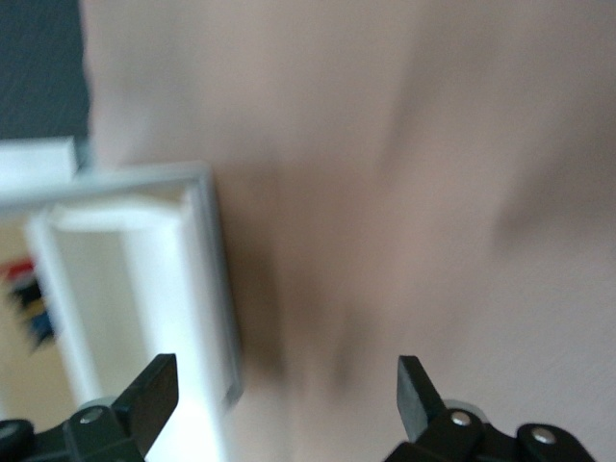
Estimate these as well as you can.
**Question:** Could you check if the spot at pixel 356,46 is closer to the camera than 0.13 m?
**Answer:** No.

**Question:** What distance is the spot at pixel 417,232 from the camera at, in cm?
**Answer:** 22.0 cm.

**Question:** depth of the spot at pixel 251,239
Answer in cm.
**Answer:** 35.7 cm.

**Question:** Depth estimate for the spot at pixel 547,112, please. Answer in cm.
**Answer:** 15.8 cm.

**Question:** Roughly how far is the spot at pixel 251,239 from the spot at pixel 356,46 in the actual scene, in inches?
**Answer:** 7.8 in.

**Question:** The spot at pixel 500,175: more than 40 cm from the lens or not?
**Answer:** No.

